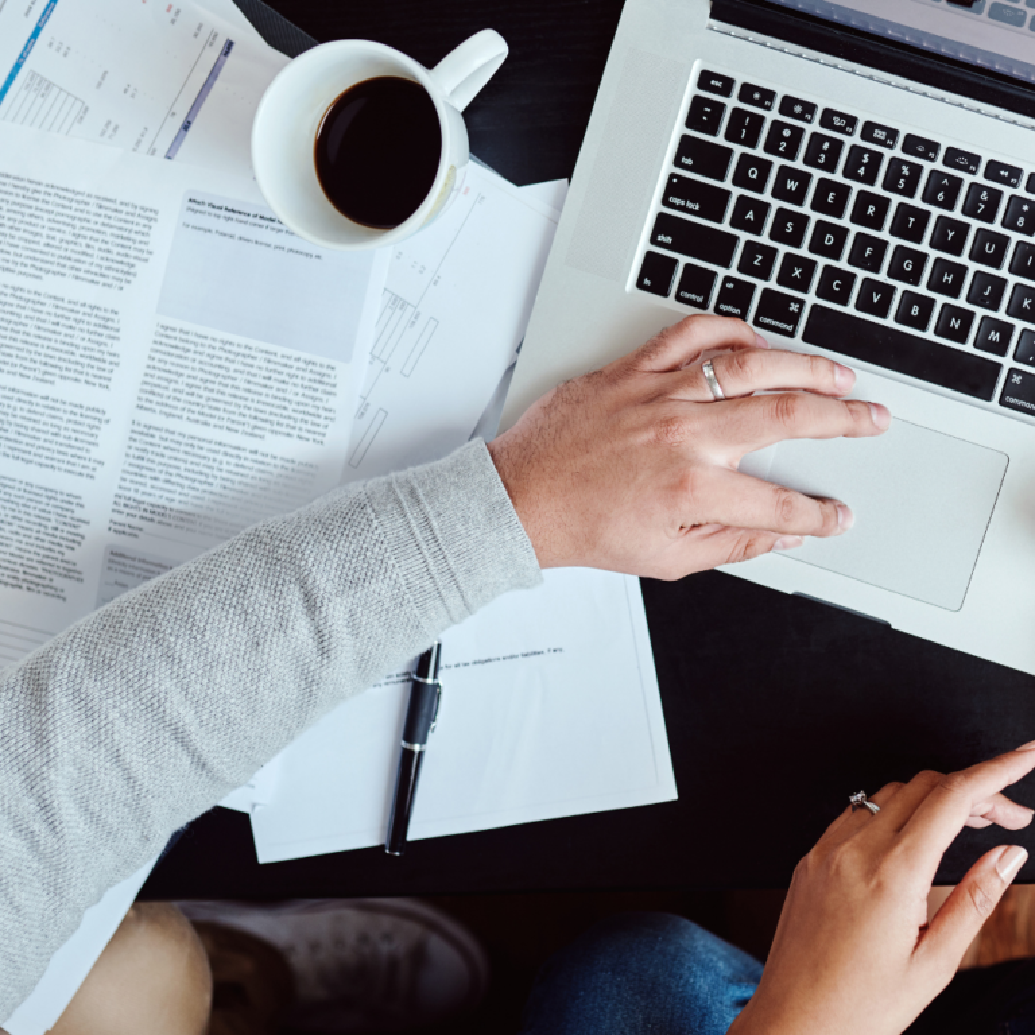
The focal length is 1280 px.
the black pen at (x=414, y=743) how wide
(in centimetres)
1.1 cm
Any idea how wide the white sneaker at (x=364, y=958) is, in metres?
0.091 m
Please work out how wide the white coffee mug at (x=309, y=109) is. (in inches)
3.7 in
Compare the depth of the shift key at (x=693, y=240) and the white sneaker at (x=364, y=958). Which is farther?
The white sneaker
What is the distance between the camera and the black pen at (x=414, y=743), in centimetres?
61.8 cm
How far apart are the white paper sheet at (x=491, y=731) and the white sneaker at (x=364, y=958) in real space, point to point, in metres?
0.308 m
